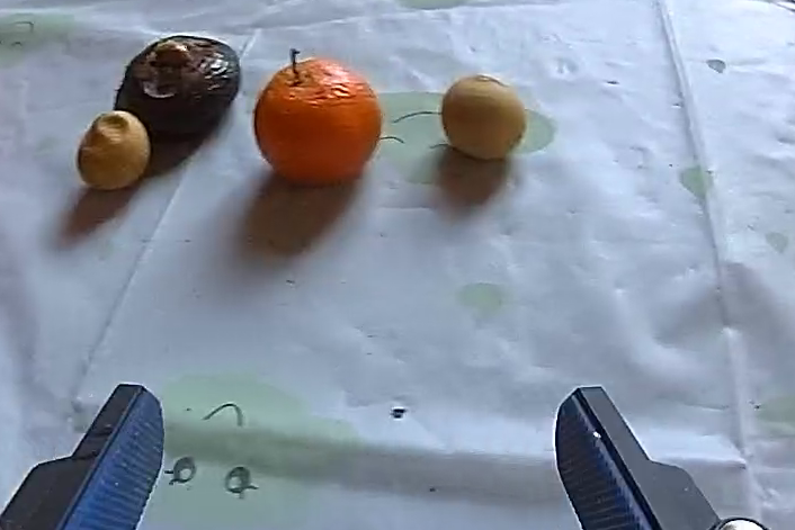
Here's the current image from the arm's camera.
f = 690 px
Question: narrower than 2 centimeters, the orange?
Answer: no

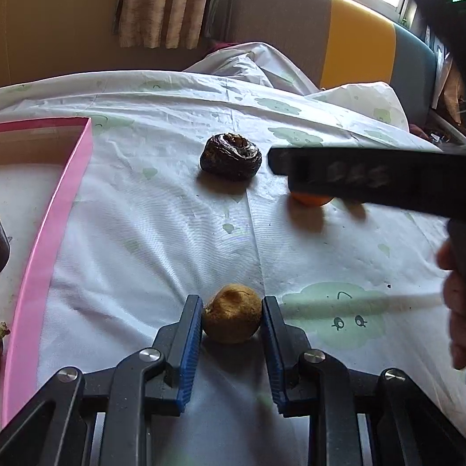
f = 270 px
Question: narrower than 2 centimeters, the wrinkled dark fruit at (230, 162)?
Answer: no

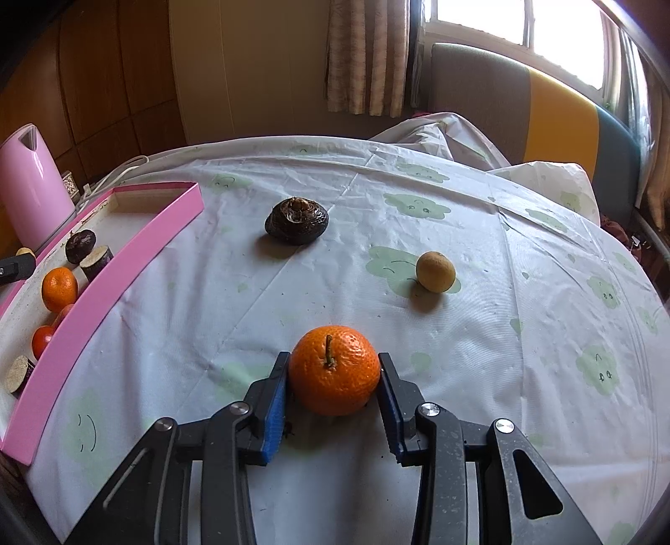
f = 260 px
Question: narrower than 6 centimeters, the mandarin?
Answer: yes

